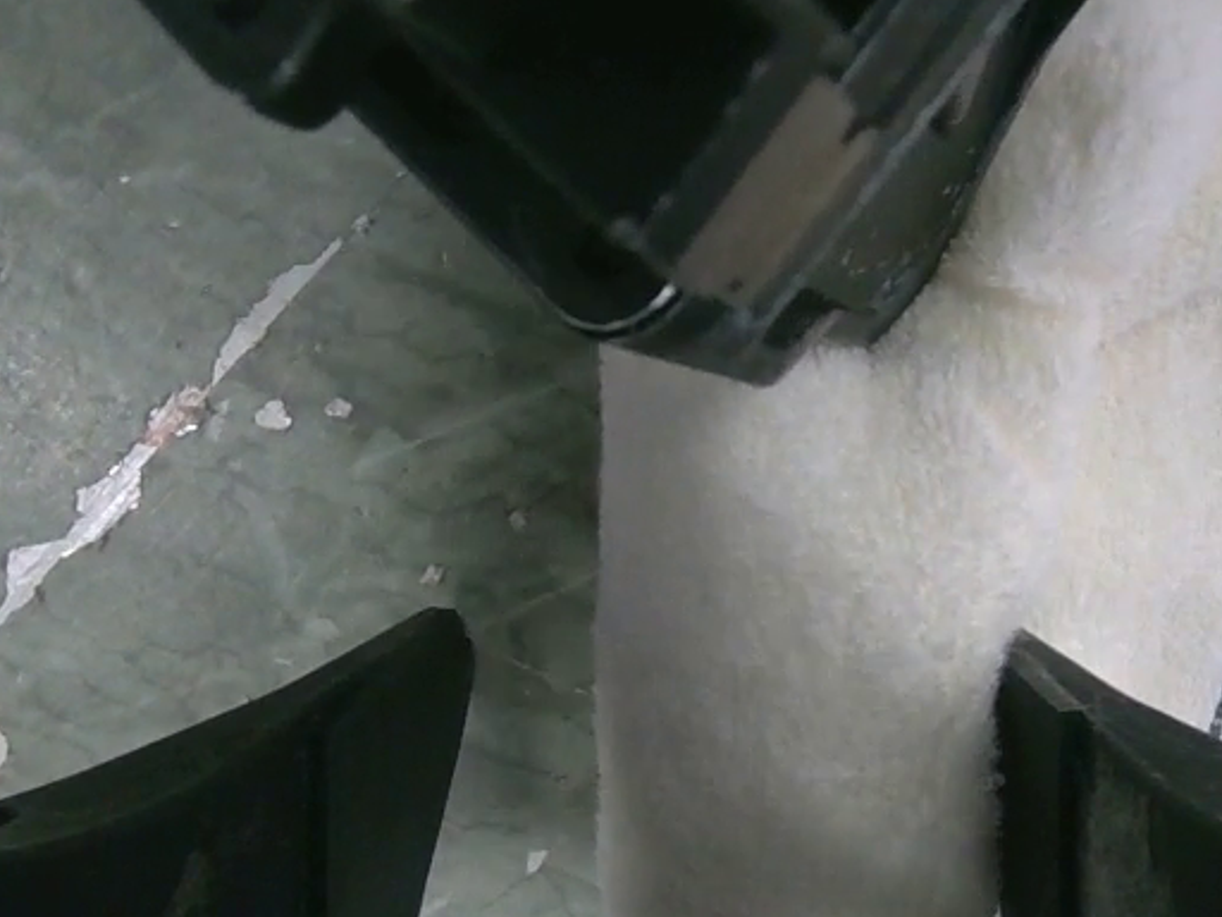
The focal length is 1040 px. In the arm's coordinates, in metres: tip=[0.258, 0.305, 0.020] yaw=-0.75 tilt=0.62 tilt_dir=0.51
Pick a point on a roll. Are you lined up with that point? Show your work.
Roll: pixel (843, 729)
Going straight down, the gripper lands at: (711, 640)
Error right in the picture ≈ 0.010 m
Error up in the picture ≈ 0.001 m
Picture right, in the arm's axes = (cos(yaw), sin(yaw)) = (cos(-0.75), sin(-0.75)) = (0.732, -0.682)
Picture up, in the arm's axes = (-sin(yaw), cos(yaw)) = (0.682, 0.732)
Move = error right × picture right + error up × picture up = 0.010 × (0.732, -0.682) + 0.001 × (0.682, 0.732) = (0.008, -0.006) m
New position = tip + move = (0.258, 0.305) + (0.008, -0.006) = (0.266, 0.299) m
Length of the move = √(0.008² + (-0.006)²) = 0.010 m
Lined up (within 0.02 m)? 0.010 < 0.02, so yes
